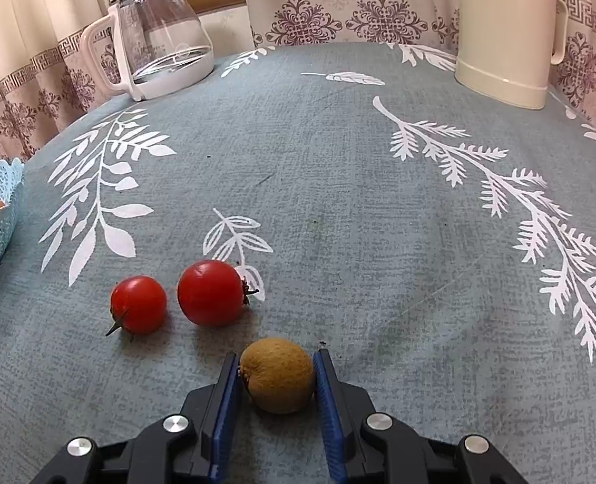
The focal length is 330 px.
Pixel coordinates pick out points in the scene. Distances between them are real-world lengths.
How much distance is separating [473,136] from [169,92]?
420 mm

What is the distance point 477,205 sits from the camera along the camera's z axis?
0.568 ft

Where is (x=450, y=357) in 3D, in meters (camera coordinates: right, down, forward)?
(0.062, 0.044, 0.114)

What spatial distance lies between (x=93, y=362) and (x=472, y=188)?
0.779 feet

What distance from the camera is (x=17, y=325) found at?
149mm

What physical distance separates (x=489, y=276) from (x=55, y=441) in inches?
8.81

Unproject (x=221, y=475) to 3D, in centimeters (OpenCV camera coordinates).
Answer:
(-1.8, 5.6, 6.1)

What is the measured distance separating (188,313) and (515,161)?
0.24 meters

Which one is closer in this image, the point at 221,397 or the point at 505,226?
the point at 221,397

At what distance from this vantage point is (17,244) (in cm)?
21.9

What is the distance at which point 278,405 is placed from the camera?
10.0cm

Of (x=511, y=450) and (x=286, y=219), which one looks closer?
(x=511, y=450)

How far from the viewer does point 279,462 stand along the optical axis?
0.09 metres

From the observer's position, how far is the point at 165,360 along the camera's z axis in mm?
127

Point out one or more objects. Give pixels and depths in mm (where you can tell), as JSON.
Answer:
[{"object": "brown kiwi", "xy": [277, 379], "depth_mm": 99}, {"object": "glass jug", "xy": [160, 42]}, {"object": "cream thermos jug", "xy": [509, 22]}]

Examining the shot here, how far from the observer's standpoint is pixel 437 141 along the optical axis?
8.88 inches

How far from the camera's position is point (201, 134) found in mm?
284

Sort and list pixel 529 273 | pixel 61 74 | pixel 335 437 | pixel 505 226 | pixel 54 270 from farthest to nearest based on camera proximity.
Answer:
1. pixel 61 74
2. pixel 54 270
3. pixel 505 226
4. pixel 529 273
5. pixel 335 437
